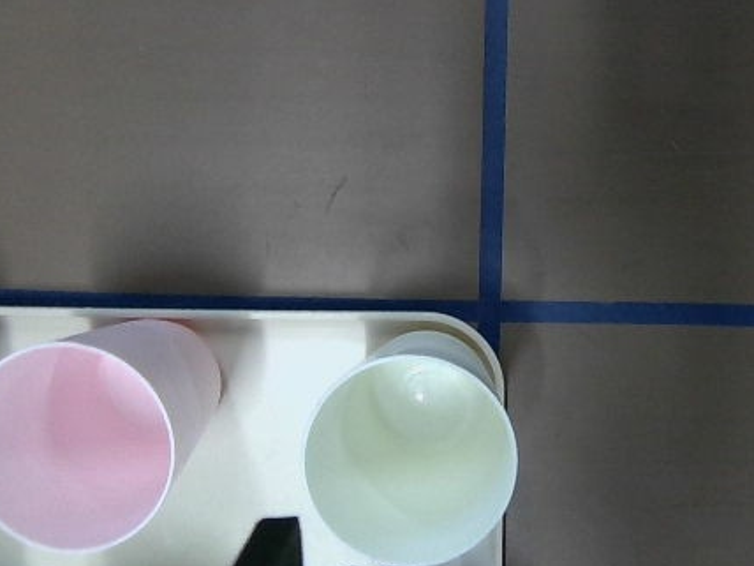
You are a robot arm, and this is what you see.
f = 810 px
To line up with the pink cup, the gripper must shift left.
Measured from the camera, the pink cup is 31.6 cm away.
